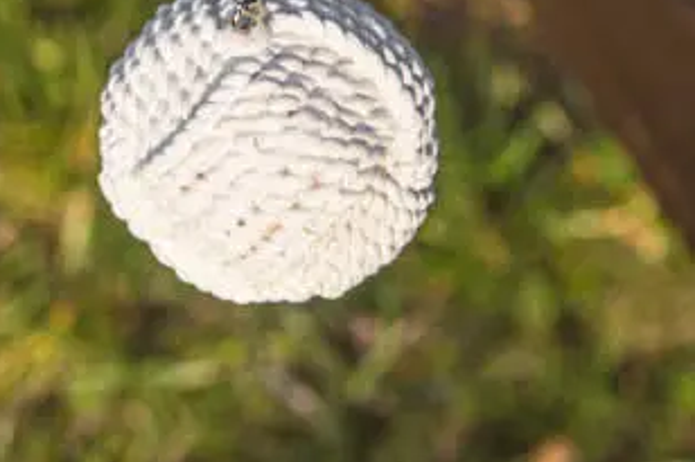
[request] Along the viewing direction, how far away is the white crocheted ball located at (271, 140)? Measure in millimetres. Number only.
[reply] 414
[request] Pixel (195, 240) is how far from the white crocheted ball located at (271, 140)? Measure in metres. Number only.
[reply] 0.029
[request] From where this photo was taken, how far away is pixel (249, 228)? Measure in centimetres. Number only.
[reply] 41.9
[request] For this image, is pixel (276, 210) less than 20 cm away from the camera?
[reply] no
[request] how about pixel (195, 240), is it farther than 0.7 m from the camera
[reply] no
